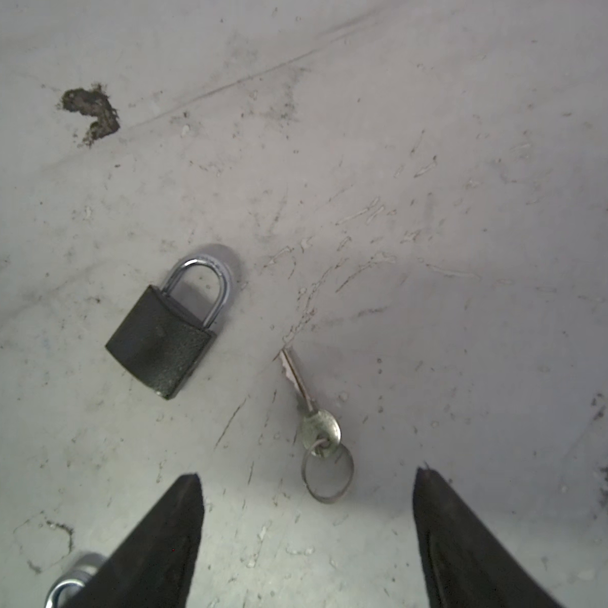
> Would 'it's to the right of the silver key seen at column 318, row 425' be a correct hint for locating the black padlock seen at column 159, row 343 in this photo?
no
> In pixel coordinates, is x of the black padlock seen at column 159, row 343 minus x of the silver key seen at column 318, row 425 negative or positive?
negative
